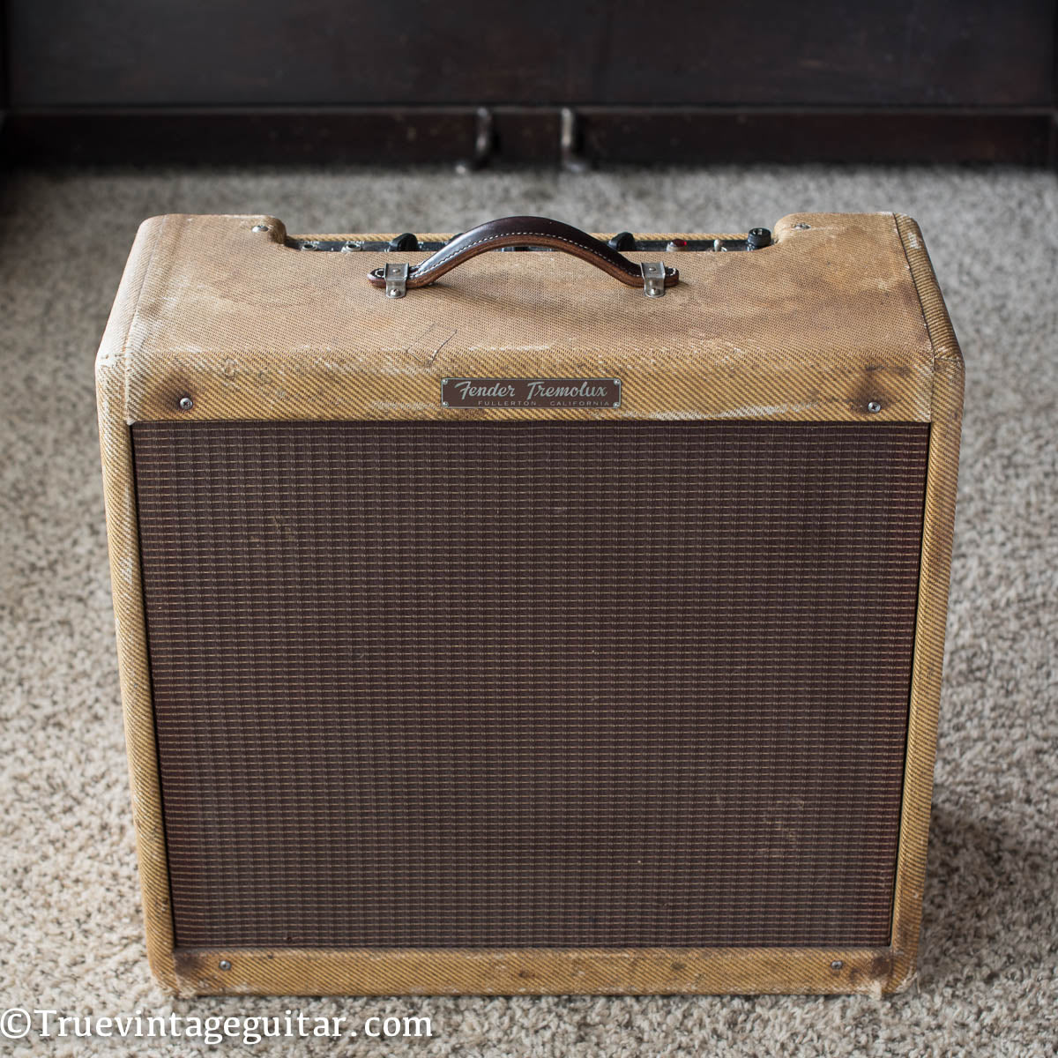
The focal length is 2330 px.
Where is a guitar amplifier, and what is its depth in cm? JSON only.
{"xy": [528, 601], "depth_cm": 157.8}
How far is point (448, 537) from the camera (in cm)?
155.7
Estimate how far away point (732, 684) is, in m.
1.607
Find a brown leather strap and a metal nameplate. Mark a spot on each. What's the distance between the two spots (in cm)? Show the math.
Brown leather strap: pixel (524, 238), depth ≈ 153.9 cm
Metal nameplate: pixel (530, 391), depth ≈ 151.4 cm
Gap across the image ≈ 10.3 cm
Depth gap = 153.9 − 151.4 = 2.5 cm
Straight-line distance = √(gap across the image² + depth gap²) = √(10.3² + 2.5²) = 10.6 cm
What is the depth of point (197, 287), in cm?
158.7
